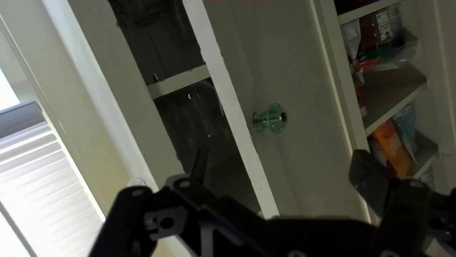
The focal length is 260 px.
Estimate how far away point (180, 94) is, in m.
0.51
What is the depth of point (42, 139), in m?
0.56
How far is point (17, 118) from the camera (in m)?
0.54
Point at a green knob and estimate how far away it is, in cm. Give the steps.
Pixel: (271, 120)
Edge pixels: (255, 129), (286, 113)
Apparent size = √((286 - 255)² + (129 - 113)²) = 35 px
True size ≈ 3.3 cm
Distance = focal length × true size / apparent size = 260 × 3.3 / 35 = 24.5 cm
